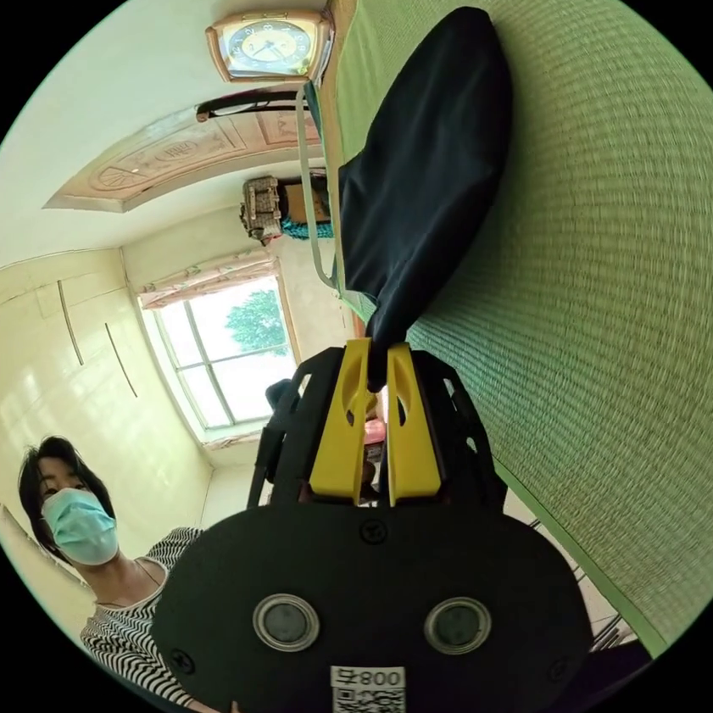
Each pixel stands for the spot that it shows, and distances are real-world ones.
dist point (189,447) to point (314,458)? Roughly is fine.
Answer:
~486 cm
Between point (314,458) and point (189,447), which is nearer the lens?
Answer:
point (314,458)
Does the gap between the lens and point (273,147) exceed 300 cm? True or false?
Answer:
false
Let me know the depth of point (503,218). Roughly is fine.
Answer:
~13 cm
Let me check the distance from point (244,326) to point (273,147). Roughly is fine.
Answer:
~245 cm
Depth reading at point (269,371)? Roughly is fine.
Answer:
~369 cm
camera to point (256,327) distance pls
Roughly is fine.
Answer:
~332 cm
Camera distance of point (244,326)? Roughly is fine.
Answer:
~329 cm
